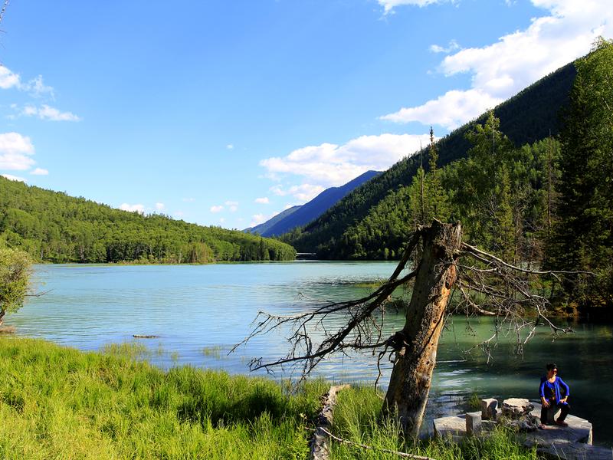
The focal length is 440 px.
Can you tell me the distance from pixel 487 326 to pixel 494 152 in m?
26.0

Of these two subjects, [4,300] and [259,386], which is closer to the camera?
[259,386]

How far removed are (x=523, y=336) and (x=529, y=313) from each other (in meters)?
6.69

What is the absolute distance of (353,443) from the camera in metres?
5.74

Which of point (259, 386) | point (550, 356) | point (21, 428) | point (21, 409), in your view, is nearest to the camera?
point (21, 428)

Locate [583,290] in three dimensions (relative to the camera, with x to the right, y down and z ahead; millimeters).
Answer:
(19097, 4202, 29962)

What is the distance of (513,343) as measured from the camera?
23.5 meters

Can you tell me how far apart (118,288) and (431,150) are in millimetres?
50891

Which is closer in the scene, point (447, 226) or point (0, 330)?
point (447, 226)

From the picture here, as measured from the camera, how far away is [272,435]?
761cm

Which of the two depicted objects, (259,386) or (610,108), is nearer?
(259,386)

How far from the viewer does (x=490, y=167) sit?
48.8 m

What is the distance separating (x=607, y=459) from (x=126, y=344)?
66.2 ft

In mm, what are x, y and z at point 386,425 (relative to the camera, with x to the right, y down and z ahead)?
(1325, 3237, 7192)

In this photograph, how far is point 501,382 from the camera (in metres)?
15.7

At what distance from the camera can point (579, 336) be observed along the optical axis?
24360 millimetres

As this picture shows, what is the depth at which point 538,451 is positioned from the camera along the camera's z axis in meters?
7.72

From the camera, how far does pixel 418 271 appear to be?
306 inches

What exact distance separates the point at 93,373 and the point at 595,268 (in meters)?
32.6

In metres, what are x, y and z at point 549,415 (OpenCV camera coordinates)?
(5.12, 3.91, 9.15)

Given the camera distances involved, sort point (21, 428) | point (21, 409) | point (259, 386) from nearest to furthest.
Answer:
point (21, 428) → point (21, 409) → point (259, 386)

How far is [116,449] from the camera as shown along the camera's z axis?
21.7 feet

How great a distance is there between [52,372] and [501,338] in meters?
21.9
